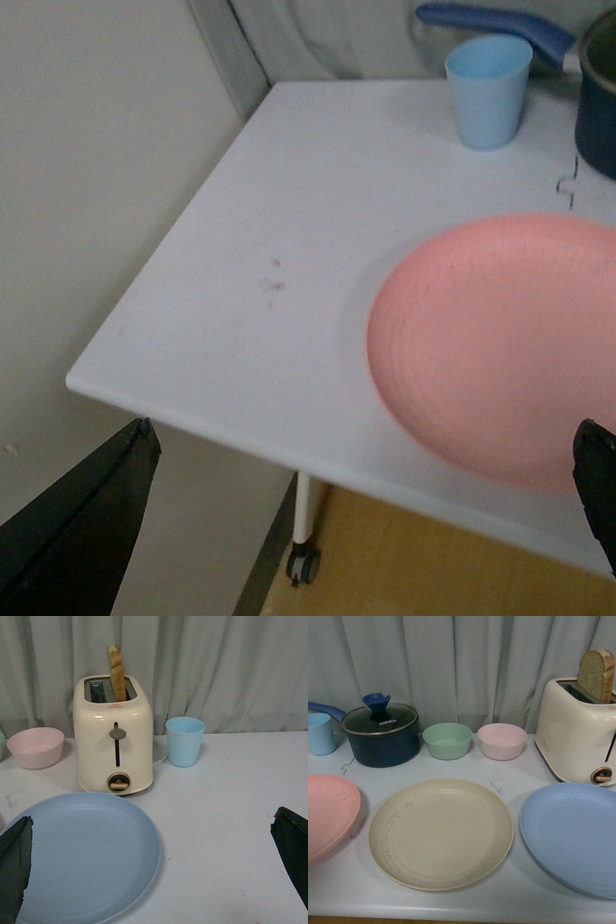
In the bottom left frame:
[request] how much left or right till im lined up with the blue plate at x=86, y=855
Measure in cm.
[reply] left 5.0
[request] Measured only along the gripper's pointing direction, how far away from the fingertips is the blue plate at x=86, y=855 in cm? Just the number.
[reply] 20.1
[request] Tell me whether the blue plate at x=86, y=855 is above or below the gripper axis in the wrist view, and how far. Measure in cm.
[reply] down 25.5
